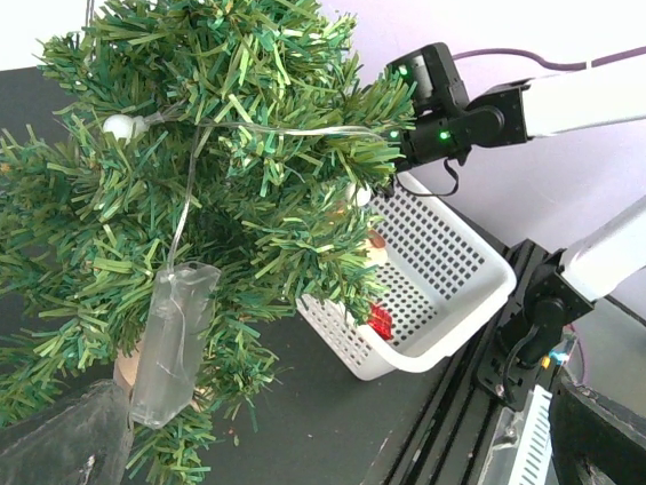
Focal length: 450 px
### What's the camera depth reading for the surface at (x=407, y=50)? (Unit: cm) Use a full sentence.
The surface at (x=407, y=50) appears at a camera distance of 82 centimetres.

### Estimate how far from the lens the surface at (x=33, y=219) is. (Unit: cm) Use a full sentence.
The z-distance from the camera to the surface at (x=33, y=219) is 21 centimetres.

### what is distance of the surface at (x=535, y=472) to the camera
(Unit: cm) Use a full sentence.
The scene depth at the surface at (x=535, y=472) is 48 centimetres.

### In this picture, how far from the camera is the surface at (x=12, y=182)? (Unit: cm) Use a full sentence.
From the viewpoint of this photo, the surface at (x=12, y=182) is 21 centimetres away.

### If you stretched a string from the surface at (x=327, y=372) straight to the surface at (x=12, y=182), how long would it be? (Unit: cm) Use a full sentence.
As the crow flies, the surface at (x=327, y=372) to the surface at (x=12, y=182) is 36 centimetres.

### Given 11 centimetres, is the surface at (x=176, y=272) nearer the camera than that? Write 1 for yes and 0 for no.
0

### Can you tell if the surface at (x=327, y=372) is more than 40 centimetres away from the camera? Write 1 for yes and 0 for no.
1

